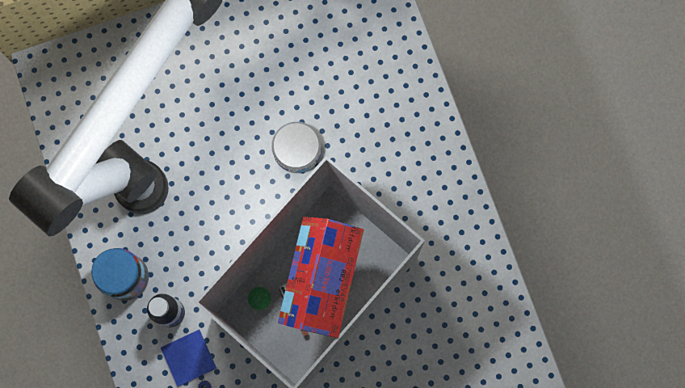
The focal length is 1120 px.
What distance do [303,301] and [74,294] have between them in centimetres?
105.3

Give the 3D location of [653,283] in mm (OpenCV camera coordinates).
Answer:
(708, 203, 2538)

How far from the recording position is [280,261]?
190.9 centimetres

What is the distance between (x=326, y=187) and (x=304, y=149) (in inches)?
2.90

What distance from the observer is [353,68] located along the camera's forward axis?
6.473 feet

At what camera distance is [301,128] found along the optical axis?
1.918 meters

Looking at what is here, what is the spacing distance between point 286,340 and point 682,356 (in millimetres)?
1066

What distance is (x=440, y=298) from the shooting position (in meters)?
1.897

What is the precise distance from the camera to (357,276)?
190.3 centimetres

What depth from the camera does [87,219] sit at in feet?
6.331

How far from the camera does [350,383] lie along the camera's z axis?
1.873 metres

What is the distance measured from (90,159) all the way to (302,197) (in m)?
0.351

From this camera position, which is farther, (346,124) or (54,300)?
(54,300)

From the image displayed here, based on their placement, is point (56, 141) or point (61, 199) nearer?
point (61, 199)

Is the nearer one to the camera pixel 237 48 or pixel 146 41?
pixel 146 41

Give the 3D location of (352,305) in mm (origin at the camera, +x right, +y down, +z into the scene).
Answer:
(17, 188, 1894)

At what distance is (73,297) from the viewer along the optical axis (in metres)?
2.549
